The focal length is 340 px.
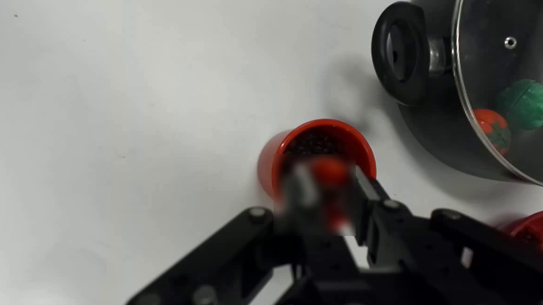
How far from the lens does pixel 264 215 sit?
11.9cm

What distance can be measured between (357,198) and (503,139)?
0.31m

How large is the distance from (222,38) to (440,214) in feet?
0.91

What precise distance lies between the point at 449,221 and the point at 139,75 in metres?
0.29

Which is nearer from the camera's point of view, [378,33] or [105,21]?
[378,33]

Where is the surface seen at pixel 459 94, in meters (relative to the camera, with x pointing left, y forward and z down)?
(-0.153, 0.284, -0.048)

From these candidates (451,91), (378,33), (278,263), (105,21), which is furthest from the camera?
(105,21)

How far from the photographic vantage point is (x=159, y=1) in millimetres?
322

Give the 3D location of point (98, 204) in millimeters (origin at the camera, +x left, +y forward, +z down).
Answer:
(161, 315, 48)

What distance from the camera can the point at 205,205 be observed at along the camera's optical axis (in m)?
0.34

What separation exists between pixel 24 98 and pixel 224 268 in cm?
29.9

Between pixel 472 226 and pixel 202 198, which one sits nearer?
pixel 472 226

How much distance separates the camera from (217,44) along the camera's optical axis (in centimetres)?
33.7

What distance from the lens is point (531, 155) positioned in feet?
1.28

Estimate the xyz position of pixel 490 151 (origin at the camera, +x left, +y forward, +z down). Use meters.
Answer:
(-0.183, 0.293, -0.001)

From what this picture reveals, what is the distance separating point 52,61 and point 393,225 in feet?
1.04

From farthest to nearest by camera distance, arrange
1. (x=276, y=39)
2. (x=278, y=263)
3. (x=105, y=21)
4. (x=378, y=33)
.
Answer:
(x=276, y=39) > (x=105, y=21) > (x=378, y=33) > (x=278, y=263)

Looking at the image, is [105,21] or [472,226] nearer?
[472,226]

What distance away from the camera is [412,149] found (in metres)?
0.40

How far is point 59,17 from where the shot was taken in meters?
0.30

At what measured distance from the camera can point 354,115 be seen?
1.238 feet

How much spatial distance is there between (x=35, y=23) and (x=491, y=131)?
455mm

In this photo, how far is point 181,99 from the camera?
0.33m
